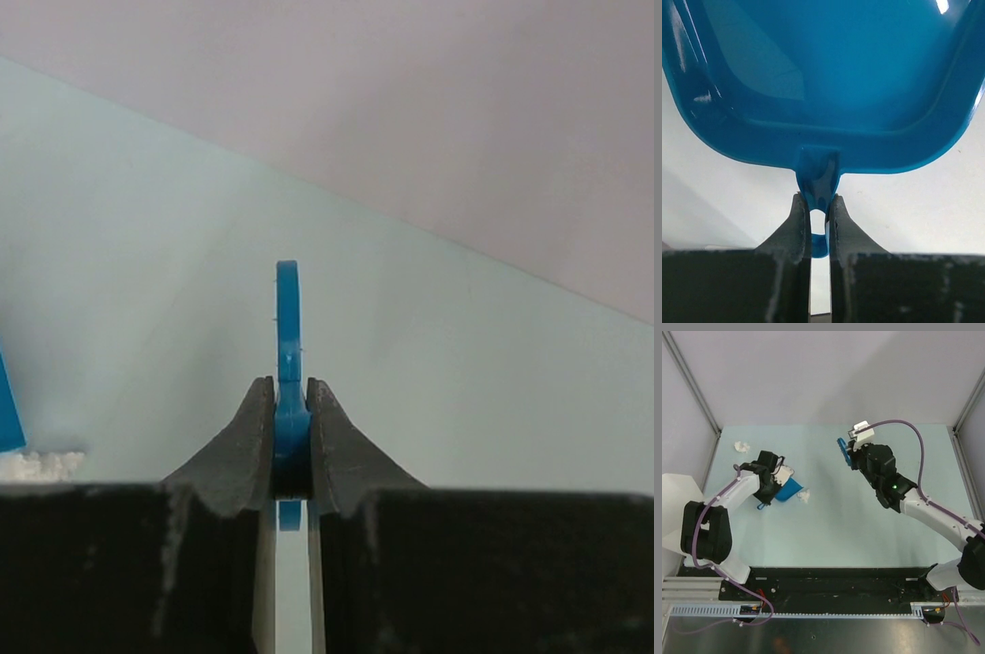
Could you estimate how far the surface at 446,171 is from the camera in centimetres? Around 54.5 cm.
Would you say the surface at 539,96 lies more than 90 cm from where the camera is? nope
Check whether the distance from the camera to the surface at 493,67 exceeds 30 cm. yep
How much farther from the viewer is the surface at 520,286 than the surface at 276,572 in centimetres? The gap is 50.5 cm.
Depth to the surface at 409,230, please. Give it in centimetres. The camera is 59.9 cm from the surface at 409,230.
